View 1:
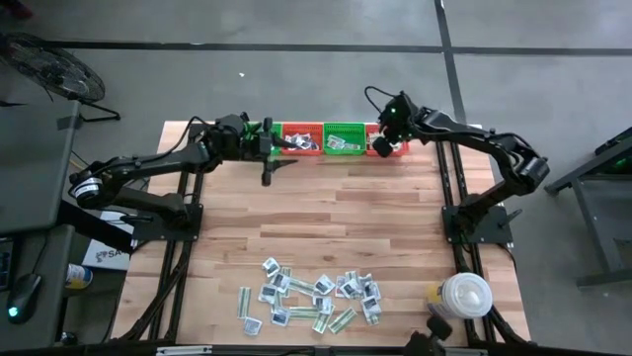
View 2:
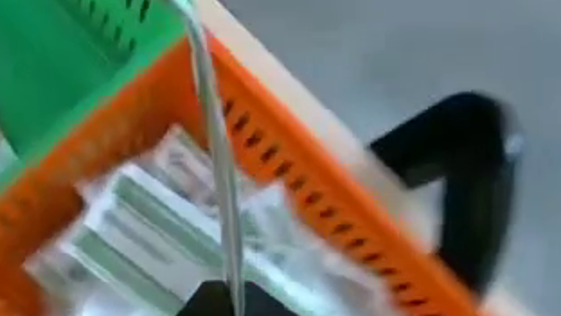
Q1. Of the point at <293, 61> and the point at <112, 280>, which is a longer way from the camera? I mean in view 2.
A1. the point at <293, 61>

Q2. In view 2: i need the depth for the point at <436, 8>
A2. 4.6 ft

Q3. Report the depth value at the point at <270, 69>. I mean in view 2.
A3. 0.8 ft

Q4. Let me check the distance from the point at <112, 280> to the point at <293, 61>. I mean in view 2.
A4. 3.6 ft

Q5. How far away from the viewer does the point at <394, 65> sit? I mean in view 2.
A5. 4.3 ft

